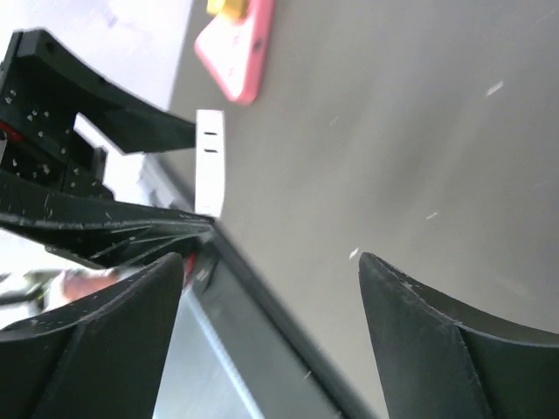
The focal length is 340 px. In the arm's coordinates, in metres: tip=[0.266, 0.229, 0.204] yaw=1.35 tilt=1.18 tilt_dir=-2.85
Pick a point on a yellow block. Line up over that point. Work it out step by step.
Yellow block: at (231, 13)
Spot straight below the gripper: (453, 249)
Error right in the picture ≈ -0.248 m
Error up in the picture ≈ 0.299 m
Picture right, in the arm's axes = (cos(yaw), sin(yaw)) = (cos(1.35), sin(1.35)) = (0.219, 0.976)
Picture up, in the arm's axes = (-sin(yaw), cos(yaw)) = (-0.976, 0.219)
Move = error right × picture right + error up × picture up = -0.248 × (0.219, 0.976) + 0.299 × (-0.976, 0.219) = (-0.346, -0.177) m
New position = tip + move = (0.266, 0.229) + (-0.346, -0.177) = (-0.080, 0.052) m
Length of the move = √((-0.346)² + (-0.177)²) = 0.389 m
Lined up already (within 0.02 m)? 0.389 ≥ 0.02, so no
